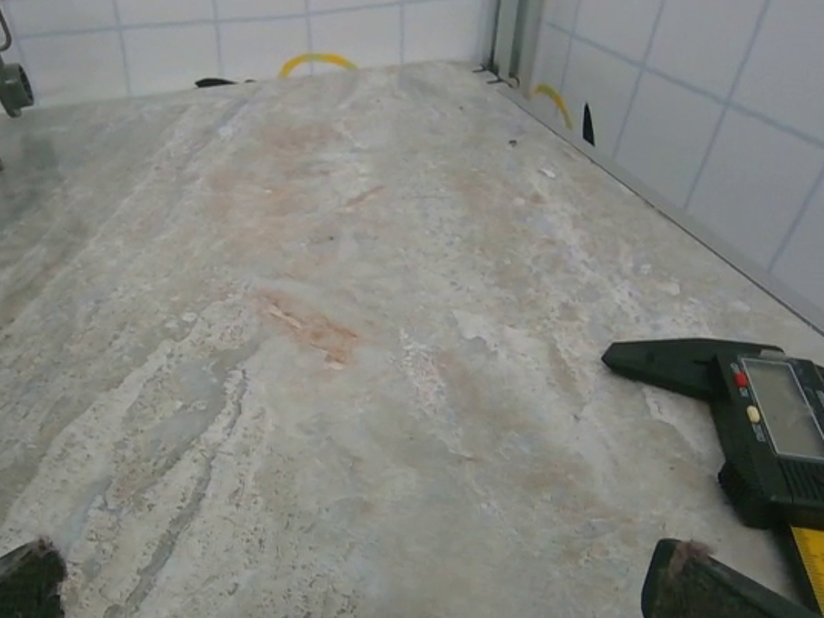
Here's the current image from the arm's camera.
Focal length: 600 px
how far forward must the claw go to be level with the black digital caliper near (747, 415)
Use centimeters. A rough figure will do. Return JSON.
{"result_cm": 8}

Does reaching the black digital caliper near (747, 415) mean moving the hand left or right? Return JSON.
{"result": "right"}

